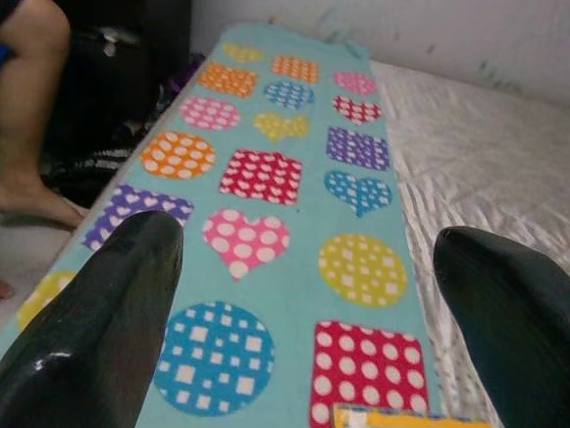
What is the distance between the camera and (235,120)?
31.46 inches

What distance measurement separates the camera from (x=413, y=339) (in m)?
0.493

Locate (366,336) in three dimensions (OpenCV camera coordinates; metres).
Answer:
(0.099, 0.148, 0.484)

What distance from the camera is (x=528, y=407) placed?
0.069 metres

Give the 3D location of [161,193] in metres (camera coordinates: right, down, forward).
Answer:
(-0.186, -0.030, 0.602)

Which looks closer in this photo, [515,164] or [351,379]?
[351,379]

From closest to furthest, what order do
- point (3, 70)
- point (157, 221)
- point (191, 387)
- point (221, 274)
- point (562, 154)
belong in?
1. point (157, 221)
2. point (191, 387)
3. point (221, 274)
4. point (3, 70)
5. point (562, 154)

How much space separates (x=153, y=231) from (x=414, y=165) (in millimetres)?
797

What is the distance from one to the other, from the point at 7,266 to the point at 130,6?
2.197 feet

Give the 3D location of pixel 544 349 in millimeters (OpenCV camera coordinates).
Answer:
(41, 22, 63)

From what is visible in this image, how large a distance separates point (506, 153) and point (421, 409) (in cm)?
73.8

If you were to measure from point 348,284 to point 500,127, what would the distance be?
0.793 m

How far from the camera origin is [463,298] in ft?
0.295

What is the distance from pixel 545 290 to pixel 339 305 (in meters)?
0.457

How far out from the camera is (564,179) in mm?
912

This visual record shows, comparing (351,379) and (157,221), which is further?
(351,379)

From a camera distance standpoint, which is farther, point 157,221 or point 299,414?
point 299,414

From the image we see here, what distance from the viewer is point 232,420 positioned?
1.258 feet

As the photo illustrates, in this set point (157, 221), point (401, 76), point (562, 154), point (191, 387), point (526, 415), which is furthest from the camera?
point (401, 76)

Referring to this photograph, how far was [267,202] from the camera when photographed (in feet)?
2.082

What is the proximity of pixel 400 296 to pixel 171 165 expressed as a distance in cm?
41.0

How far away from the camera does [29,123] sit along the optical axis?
865 mm

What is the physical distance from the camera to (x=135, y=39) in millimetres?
999
